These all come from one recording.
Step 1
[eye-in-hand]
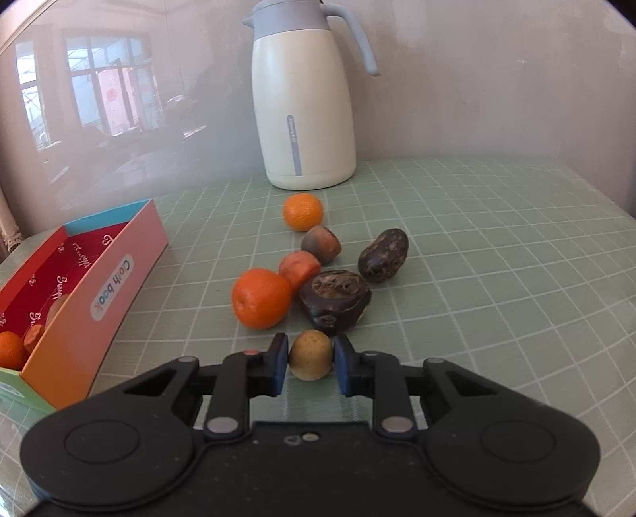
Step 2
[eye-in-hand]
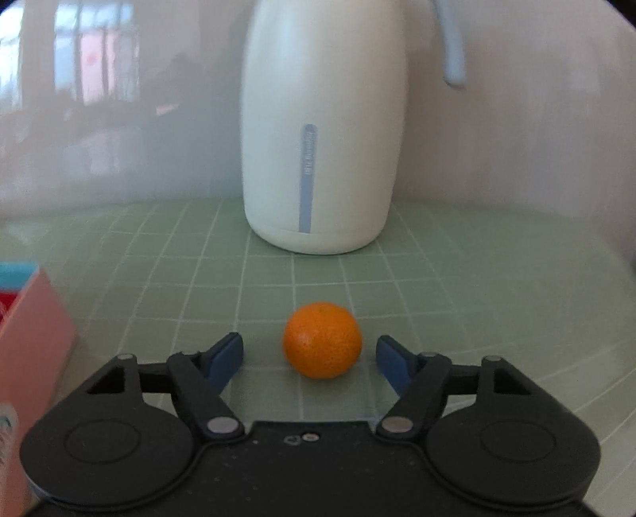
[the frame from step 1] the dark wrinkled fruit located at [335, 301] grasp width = 4.1 centimetres
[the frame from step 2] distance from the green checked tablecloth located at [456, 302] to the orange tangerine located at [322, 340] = 11.9 centimetres
